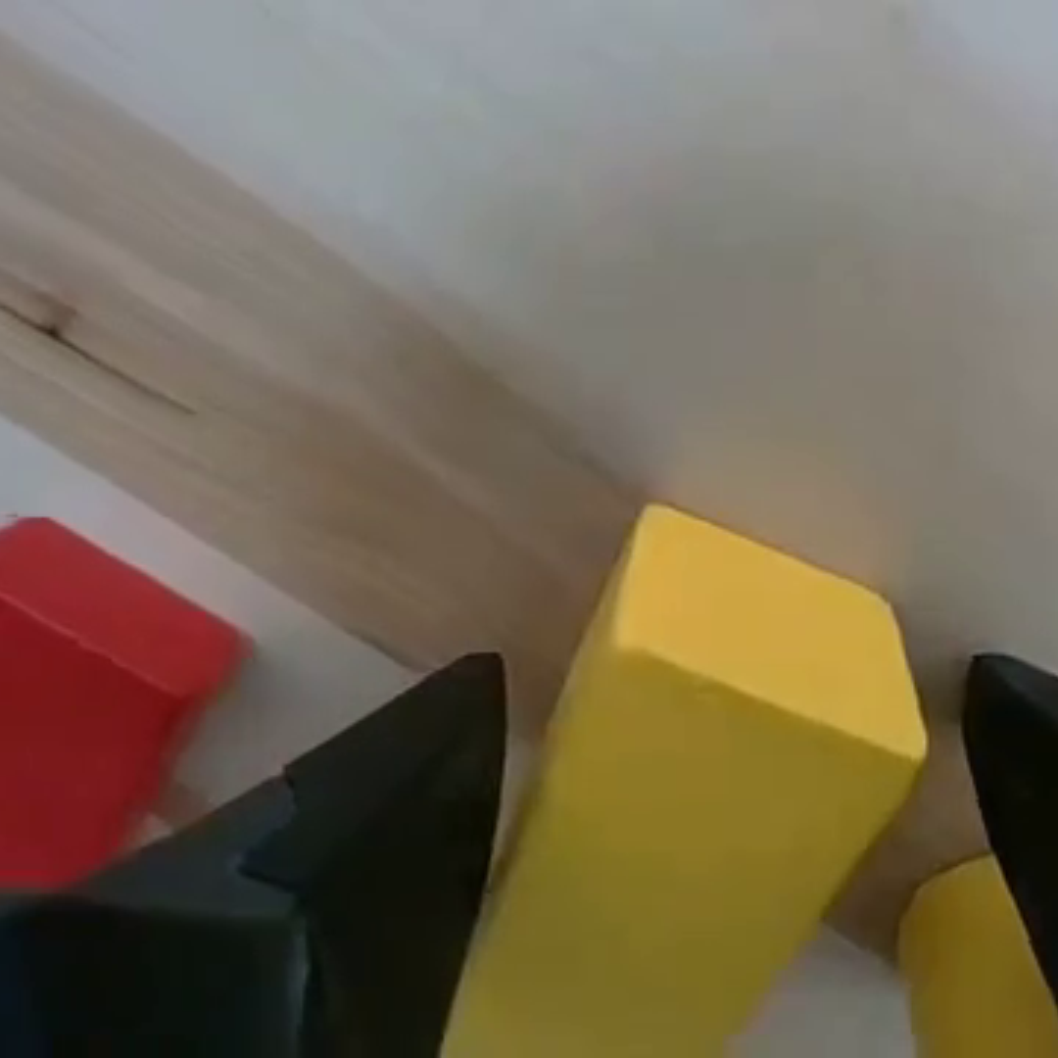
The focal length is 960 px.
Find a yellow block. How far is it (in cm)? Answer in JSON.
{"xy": [718, 765], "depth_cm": 8.0}
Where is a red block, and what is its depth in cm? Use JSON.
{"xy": [27, 721], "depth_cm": 11.0}
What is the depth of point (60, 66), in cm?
9.0
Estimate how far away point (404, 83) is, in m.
0.088
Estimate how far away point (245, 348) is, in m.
0.101
